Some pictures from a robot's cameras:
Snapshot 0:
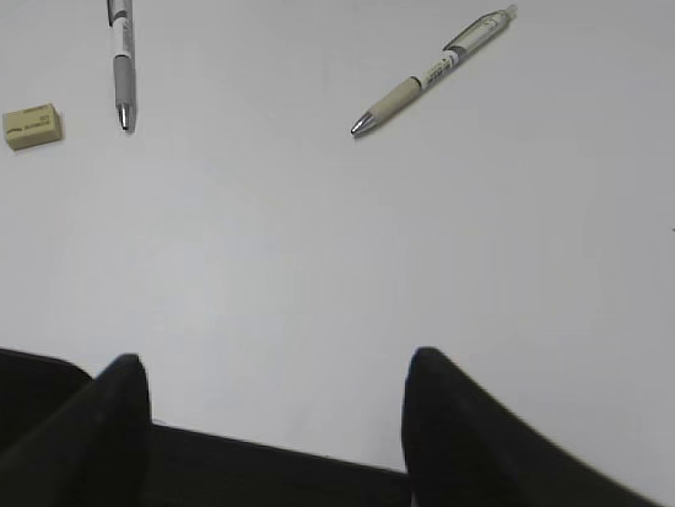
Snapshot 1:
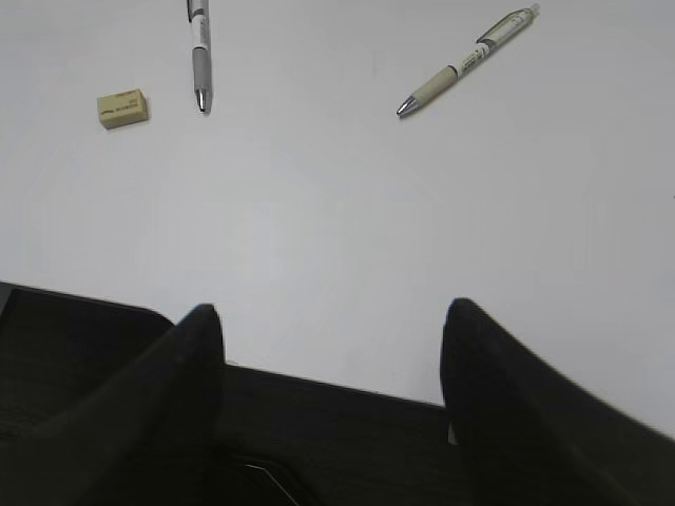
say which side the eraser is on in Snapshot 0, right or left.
Left
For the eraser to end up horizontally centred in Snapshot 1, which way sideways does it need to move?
Right
